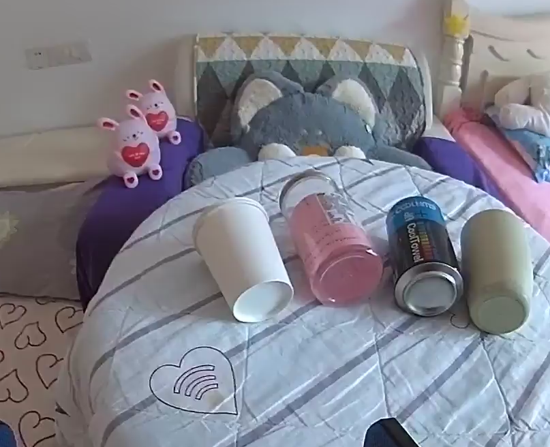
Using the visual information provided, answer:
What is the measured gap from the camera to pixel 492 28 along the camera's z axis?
3.750 ft

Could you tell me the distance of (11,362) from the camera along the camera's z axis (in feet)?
2.48

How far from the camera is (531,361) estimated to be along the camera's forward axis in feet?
1.04

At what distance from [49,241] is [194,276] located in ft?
2.38

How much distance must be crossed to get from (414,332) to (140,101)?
0.86 meters

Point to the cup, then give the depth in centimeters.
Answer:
[242, 266], 32.9 centimeters

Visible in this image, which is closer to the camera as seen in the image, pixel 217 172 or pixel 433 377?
pixel 433 377

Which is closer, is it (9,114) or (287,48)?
(287,48)

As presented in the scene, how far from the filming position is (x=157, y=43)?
126.7cm

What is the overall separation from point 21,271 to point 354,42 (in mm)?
1145

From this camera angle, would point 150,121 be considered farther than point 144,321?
Yes

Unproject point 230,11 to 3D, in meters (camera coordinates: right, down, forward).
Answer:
(-0.107, -0.678, 1.215)

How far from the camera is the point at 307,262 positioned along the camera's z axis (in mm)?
364

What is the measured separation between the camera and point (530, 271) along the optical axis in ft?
1.13

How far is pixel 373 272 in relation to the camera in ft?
1.17

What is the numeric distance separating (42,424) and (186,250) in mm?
541

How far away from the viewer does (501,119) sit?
1158 mm

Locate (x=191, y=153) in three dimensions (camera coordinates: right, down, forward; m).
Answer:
(-0.204, -0.178, 1.033)
